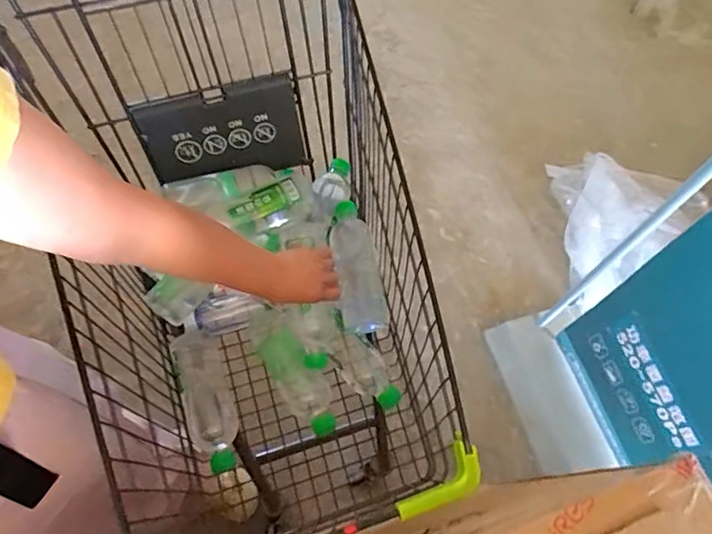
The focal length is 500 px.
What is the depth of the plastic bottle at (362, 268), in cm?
74.3
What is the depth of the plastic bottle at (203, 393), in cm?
71.4
